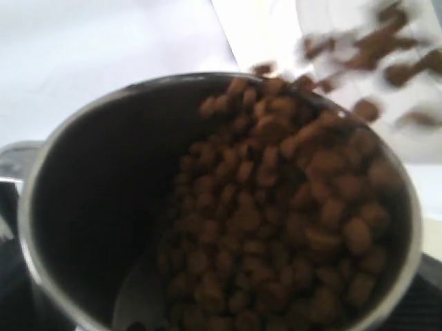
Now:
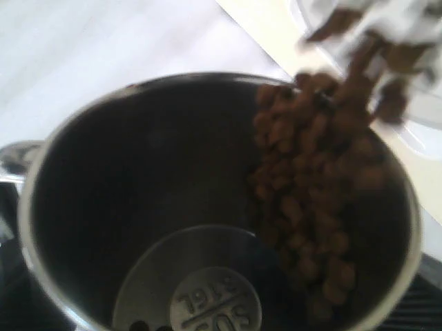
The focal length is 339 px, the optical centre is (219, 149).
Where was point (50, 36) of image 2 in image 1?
out of view
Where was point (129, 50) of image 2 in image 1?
out of view
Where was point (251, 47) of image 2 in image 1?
[218, 34]
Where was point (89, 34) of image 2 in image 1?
out of view
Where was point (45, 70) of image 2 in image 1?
out of view
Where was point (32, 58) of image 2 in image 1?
out of view
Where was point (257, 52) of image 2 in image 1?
[221, 40]
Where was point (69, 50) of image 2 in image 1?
out of view
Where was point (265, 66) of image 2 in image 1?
[224, 57]
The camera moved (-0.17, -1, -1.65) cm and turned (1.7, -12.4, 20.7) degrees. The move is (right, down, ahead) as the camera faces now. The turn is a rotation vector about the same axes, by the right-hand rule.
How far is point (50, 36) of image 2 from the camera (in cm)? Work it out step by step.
Same point in image 1: out of view, so can't triangulate
Depth ≈ 57.1 cm
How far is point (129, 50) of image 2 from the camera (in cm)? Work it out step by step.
Same point in image 1: out of view, so can't triangulate
Depth ≈ 57.0 cm
